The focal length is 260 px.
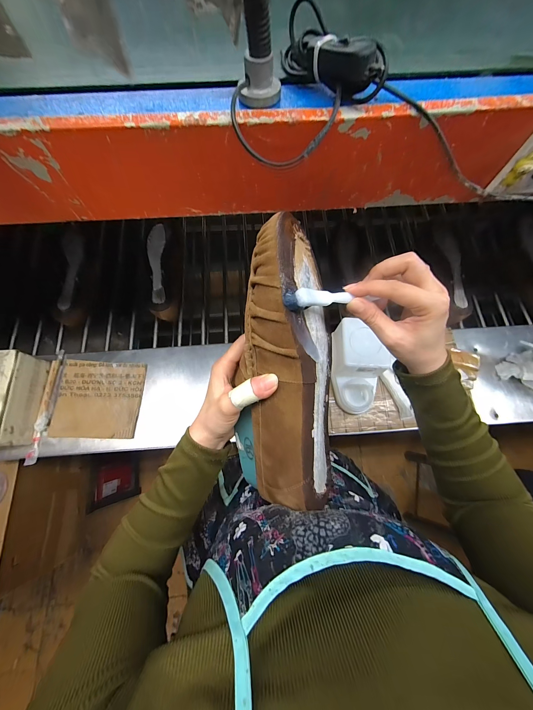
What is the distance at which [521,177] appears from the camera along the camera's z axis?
0.276 m

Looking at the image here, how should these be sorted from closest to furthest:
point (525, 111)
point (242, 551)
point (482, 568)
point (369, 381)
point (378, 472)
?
1. point (242, 551)
2. point (525, 111)
3. point (482, 568)
4. point (369, 381)
5. point (378, 472)

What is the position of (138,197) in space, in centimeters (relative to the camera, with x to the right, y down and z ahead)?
(-14.3, -17.6, 29.3)

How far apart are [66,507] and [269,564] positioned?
0.925 m

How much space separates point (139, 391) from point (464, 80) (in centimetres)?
69.7

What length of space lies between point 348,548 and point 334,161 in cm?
33.9

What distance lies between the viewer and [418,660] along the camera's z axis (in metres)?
0.147

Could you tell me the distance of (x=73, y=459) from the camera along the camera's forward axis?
2.779 ft

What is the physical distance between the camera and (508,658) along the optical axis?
15.1 centimetres

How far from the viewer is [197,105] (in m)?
0.230

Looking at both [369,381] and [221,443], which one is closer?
[221,443]

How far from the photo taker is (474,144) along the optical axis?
0.256m

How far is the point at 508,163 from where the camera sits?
0.907 ft

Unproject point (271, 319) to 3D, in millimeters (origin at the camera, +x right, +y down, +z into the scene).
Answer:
(4, -30, 222)

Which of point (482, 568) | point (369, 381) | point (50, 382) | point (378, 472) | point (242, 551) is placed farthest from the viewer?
point (378, 472)

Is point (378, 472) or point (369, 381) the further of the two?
point (378, 472)

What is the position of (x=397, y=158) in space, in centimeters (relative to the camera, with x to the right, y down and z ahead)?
(13.2, -19.8, 26.5)

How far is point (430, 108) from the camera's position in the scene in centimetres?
22.5

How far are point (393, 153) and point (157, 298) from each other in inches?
23.39

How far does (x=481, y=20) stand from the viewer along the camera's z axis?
0.903 ft

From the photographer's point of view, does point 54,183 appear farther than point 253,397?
Yes

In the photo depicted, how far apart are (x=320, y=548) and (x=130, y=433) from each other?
527 mm

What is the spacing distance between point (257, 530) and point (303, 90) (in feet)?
1.295
